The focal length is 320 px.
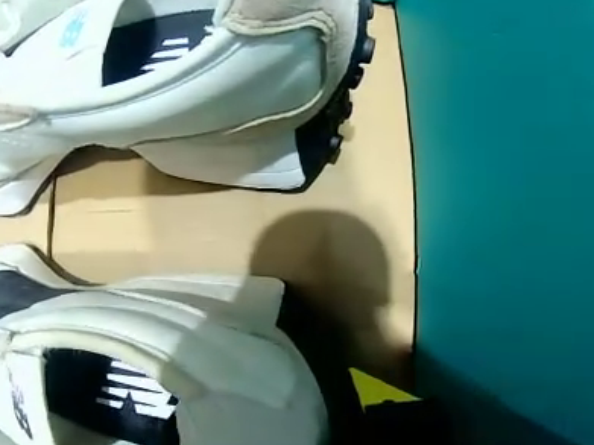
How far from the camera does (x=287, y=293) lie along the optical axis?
154 millimetres

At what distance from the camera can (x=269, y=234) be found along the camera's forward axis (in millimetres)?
157

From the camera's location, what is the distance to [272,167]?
0.455 feet

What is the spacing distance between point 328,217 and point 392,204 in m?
0.034

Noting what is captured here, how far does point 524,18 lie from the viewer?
6.3 centimetres

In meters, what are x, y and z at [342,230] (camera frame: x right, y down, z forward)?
(0.022, 0.004, 0.158)

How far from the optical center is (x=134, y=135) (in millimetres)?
87

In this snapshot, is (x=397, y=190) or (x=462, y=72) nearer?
(x=462, y=72)

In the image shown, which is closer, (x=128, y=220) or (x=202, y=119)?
(x=202, y=119)

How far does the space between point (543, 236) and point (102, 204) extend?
0.195 metres

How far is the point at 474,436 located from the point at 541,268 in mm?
68

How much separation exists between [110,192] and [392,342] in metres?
0.172

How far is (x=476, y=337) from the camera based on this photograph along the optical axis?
0.321ft

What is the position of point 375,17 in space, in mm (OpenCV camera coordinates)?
(49, -134, 174)

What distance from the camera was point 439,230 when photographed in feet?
0.437

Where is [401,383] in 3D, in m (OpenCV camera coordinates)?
(0.056, 0.085, 0.150)

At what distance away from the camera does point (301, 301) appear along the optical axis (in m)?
0.154

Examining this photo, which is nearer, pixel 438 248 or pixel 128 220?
pixel 438 248

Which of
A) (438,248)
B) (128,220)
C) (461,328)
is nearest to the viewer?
(461,328)

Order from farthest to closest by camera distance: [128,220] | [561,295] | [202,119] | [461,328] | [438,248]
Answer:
[128,220], [438,248], [461,328], [202,119], [561,295]

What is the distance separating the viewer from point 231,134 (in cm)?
10.5

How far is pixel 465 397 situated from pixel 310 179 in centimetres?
11.8

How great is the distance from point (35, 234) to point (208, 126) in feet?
0.498
